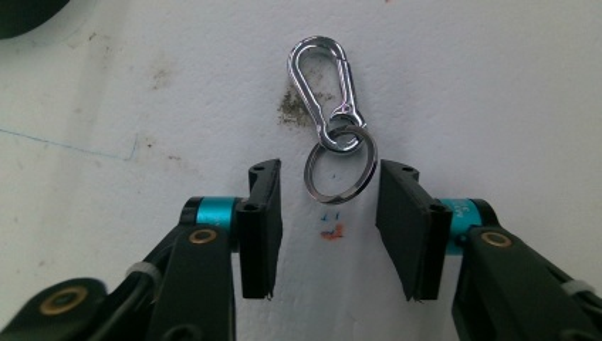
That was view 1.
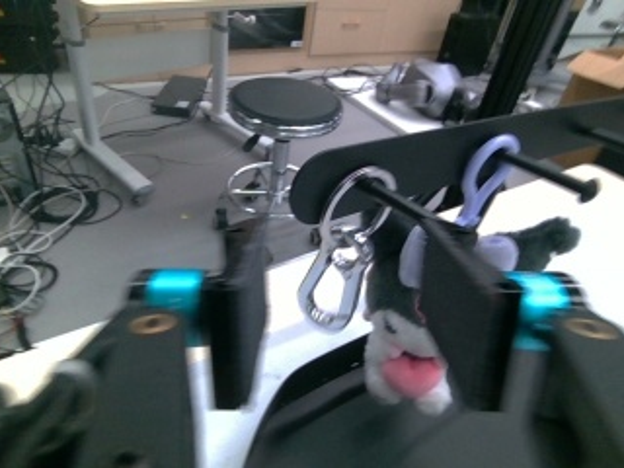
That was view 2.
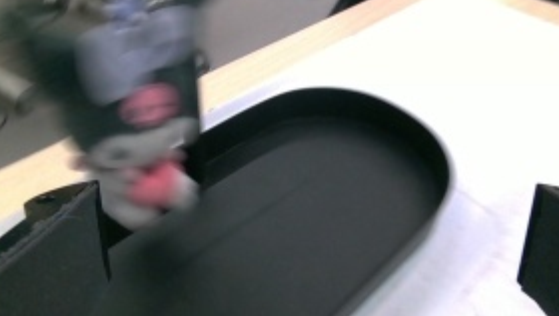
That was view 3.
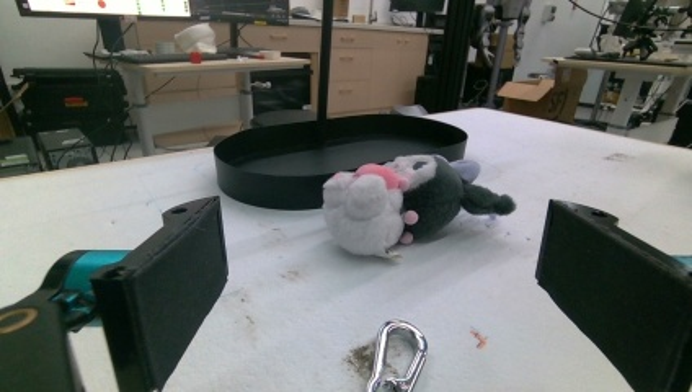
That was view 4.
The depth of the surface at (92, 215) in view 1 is 0.149 m.
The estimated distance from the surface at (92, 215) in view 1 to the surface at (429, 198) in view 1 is 0.153 m.
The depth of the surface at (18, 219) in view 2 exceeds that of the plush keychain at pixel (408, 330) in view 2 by 1.086 m.
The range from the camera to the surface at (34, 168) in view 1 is 0.164 m.
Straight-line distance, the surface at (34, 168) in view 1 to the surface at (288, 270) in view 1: 0.151 m.
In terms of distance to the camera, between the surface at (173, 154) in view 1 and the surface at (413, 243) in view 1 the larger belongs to the surface at (173, 154) in view 1.
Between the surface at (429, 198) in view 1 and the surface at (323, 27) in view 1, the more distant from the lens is the surface at (323, 27) in view 1.
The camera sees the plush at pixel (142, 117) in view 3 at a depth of 0.191 m.
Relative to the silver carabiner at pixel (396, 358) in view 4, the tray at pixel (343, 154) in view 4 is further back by 0.259 m.
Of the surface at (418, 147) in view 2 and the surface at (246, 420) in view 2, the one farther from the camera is the surface at (246, 420) in view 2.
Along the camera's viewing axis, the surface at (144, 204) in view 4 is 0.283 m out.
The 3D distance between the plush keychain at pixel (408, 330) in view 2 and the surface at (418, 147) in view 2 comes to 0.095 m.
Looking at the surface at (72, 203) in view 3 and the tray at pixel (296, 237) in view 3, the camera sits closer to the surface at (72, 203) in view 3.
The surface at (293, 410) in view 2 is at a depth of 0.255 m.
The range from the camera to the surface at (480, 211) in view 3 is 0.305 m.
